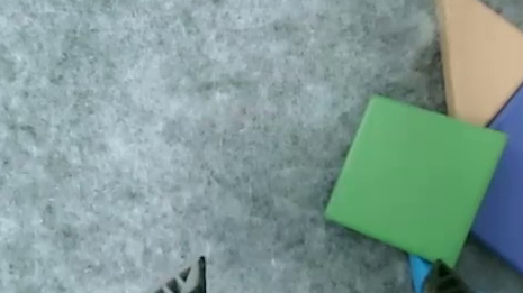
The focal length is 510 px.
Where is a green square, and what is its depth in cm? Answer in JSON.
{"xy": [417, 180], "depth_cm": 12.7}
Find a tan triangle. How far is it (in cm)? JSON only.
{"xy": [478, 51], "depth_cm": 13.3}
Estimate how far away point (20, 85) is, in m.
0.149
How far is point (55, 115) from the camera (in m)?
0.148
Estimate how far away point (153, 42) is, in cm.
14.4
